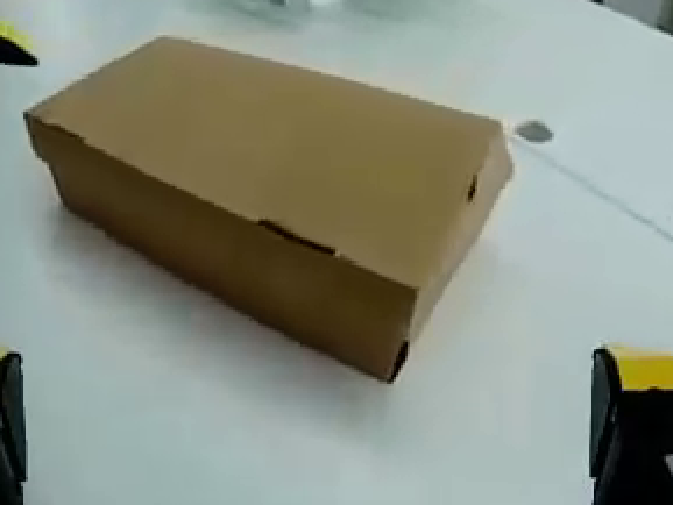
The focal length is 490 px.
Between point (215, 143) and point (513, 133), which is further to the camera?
point (513, 133)

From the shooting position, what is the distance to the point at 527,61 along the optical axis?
1.890 ft

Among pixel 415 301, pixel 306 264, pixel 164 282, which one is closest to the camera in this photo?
pixel 415 301

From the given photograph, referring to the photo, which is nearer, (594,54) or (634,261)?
(634,261)

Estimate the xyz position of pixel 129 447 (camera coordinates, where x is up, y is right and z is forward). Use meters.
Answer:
(-0.111, -0.107, 0.234)

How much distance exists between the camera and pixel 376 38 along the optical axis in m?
0.611

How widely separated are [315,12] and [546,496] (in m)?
0.685

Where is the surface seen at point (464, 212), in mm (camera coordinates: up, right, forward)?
(18, 64, 239)

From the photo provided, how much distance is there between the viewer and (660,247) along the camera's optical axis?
0.342 meters

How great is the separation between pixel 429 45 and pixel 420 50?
2.1 cm

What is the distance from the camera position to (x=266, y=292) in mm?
267

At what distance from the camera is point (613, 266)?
0.331 metres

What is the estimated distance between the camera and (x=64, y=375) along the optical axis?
25.9 centimetres

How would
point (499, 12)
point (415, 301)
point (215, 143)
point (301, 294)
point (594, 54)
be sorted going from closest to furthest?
point (415, 301), point (301, 294), point (215, 143), point (594, 54), point (499, 12)

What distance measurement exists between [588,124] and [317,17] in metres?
0.419

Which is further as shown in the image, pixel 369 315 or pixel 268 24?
pixel 268 24

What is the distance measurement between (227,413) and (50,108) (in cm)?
23.9

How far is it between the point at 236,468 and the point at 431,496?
0.098 m

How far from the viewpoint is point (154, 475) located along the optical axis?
0.739 ft

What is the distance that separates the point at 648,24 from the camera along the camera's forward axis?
227.0 centimetres

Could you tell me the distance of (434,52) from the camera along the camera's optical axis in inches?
23.05

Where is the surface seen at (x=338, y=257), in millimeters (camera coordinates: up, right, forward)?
(-2, 1, 214)
